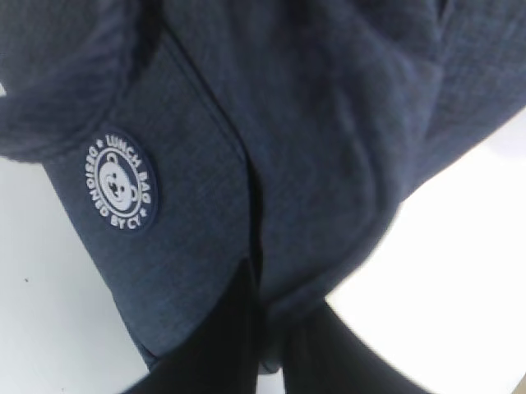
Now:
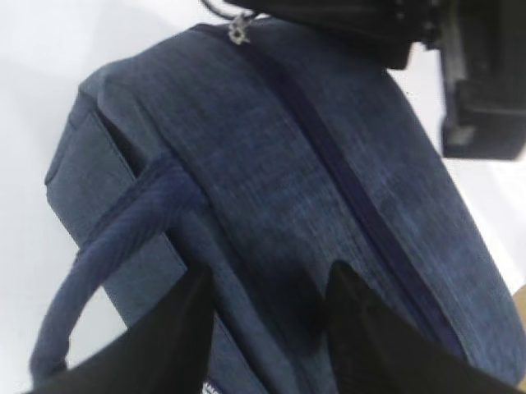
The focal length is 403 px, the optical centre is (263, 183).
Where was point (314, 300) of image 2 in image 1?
moved
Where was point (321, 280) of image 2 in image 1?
moved
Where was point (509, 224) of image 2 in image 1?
out of view
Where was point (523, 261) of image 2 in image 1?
out of view
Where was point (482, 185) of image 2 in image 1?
out of view
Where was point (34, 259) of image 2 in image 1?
out of view
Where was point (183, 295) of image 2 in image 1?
on the gripper
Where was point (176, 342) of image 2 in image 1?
on the gripper
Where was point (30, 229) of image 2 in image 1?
out of view
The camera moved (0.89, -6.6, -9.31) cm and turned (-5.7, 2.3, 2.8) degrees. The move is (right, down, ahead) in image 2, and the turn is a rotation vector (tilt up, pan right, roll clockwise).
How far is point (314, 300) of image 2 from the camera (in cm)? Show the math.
In image 1: it moved, so can't triangulate
Depth ~ 11.9 cm
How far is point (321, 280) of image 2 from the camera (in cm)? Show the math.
In image 1: it moved, so can't triangulate
Depth ~ 12.0 cm
